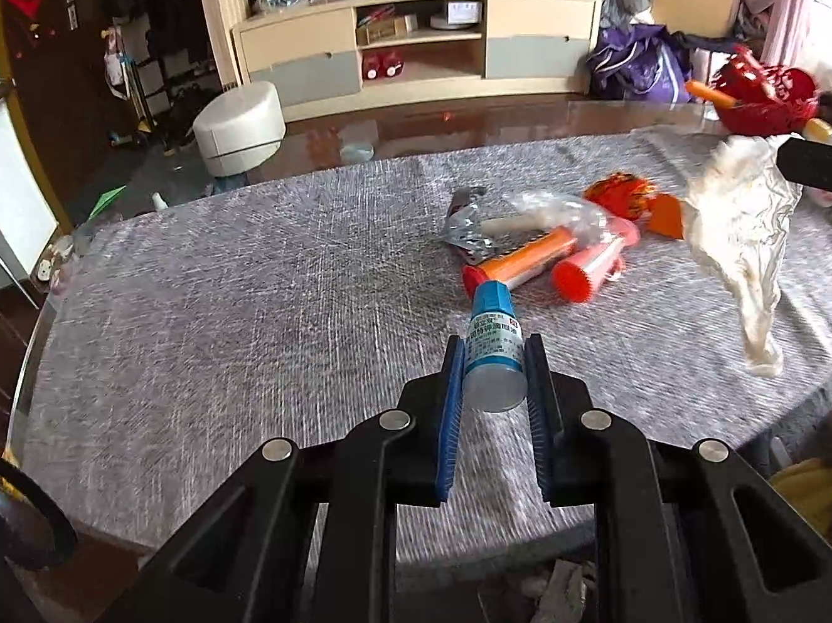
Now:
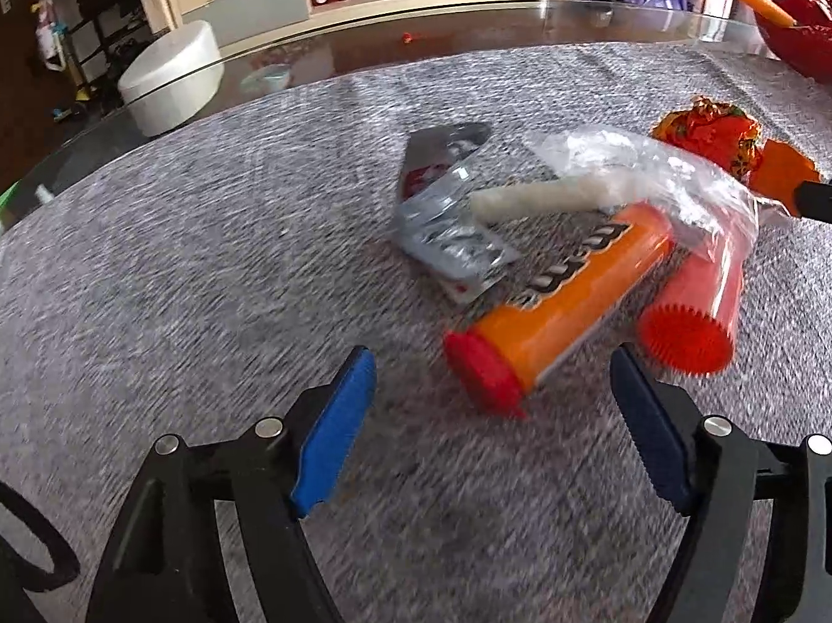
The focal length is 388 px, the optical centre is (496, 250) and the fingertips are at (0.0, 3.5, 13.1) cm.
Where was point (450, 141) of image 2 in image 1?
[470, 194]
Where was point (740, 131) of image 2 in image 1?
[633, 189]
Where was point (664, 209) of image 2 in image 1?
[572, 228]
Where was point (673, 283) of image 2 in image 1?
[569, 256]
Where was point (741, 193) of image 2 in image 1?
[614, 221]
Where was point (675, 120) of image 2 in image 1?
[597, 186]
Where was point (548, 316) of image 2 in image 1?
[505, 260]
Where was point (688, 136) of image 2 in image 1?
[603, 194]
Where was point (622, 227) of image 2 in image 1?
[547, 234]
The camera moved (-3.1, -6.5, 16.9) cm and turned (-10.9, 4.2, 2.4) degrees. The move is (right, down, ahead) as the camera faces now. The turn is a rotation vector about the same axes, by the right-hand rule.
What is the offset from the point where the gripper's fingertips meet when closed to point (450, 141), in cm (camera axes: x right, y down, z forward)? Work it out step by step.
Match in image 1: (470, 194)
Lens distortion: small
Without the rotation = (470, 194) rotated by (10.9, -4.2, -2.4) degrees = (435, 117)
Disparity in y = 117 - 141 = -24 px
Pixels from centre = 117 - 250 = -133 px
Depth = (focal length * move down - pixels from centre * move ahead) / disparity = (388 * (-6.5) - (-133) * 16.9) / (-24) = (-2522 - (-2247.7)) / (-24) = -274.3 / (-24) = 11.4 cm
Right of the camera ≈ -1.4 cm
Down from the camera ≈ -3.4 cm
From the fingertips = (right, down, depth) - fingertips = (-1.4, -3.4, 11.4) - (0.0, 3.5, 13.1) = (-1.4, -6.9, -1.7) cm
Between the fingers? no
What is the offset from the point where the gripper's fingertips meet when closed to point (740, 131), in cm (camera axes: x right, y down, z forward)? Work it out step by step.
Match in image 1: (633, 189)
Lens distortion: too large to triangulate
Estimated depth ≈ 17.1 cm
Right of the camera ≈ 13.1 cm
Down from the camera ≈ -6.4 cm
From the fingertips = (right, down, depth) - fingertips = (13.1, -6.4, 17.1) - (0.0, 3.5, 13.1) = (13.1, -9.9, 4.0) cm
Between the fingers? no
